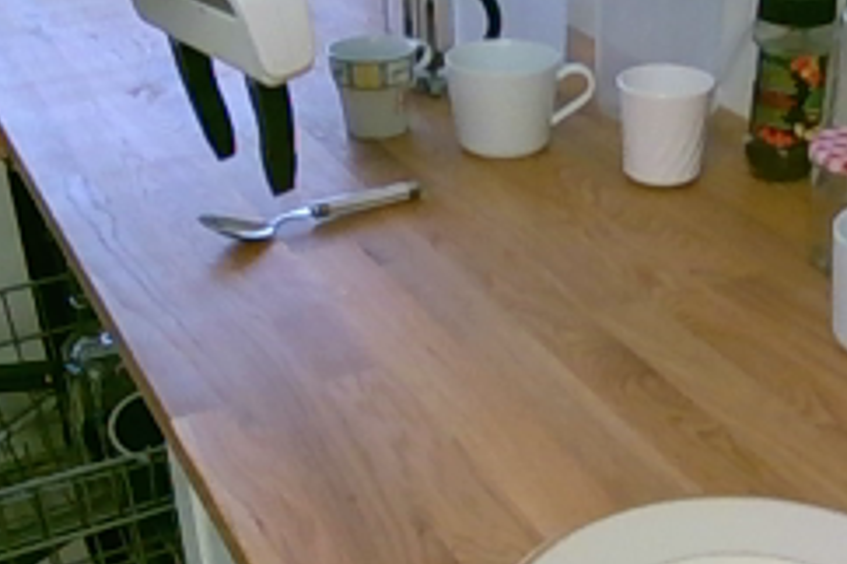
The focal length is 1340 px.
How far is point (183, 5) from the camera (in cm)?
90.6
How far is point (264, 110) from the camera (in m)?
0.900
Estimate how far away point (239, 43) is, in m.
0.862
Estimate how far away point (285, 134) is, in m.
0.923
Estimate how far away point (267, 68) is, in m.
0.846
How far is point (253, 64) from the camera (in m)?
0.860
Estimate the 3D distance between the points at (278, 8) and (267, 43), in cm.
2.2
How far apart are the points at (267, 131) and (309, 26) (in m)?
0.090
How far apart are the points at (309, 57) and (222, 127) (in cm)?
16.5
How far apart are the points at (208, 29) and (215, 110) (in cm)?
10.1
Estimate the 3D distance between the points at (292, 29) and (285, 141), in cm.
10.1
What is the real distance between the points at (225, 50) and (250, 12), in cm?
6.9
